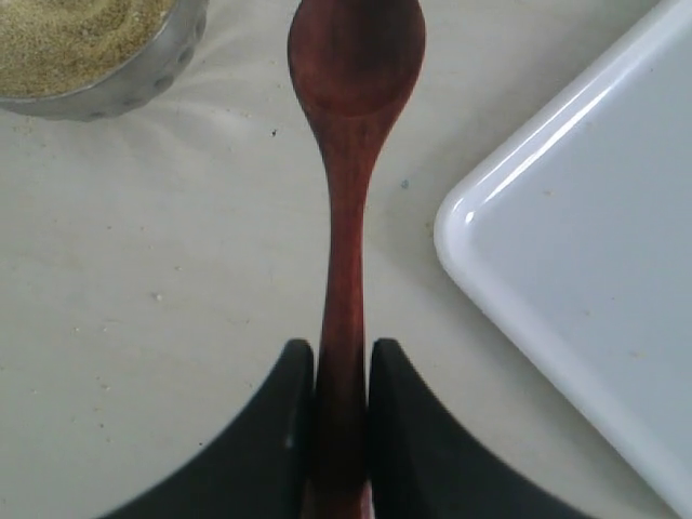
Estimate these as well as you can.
Measured from the camera, point <395, 302> is 0.262 m away.
Measured from the camera, point <634, 83> is 0.268 m away.
Measured from the camera, point <606, 137> is 0.264 m away.
Measured from the camera, point <31, 467> is 0.268 m away.
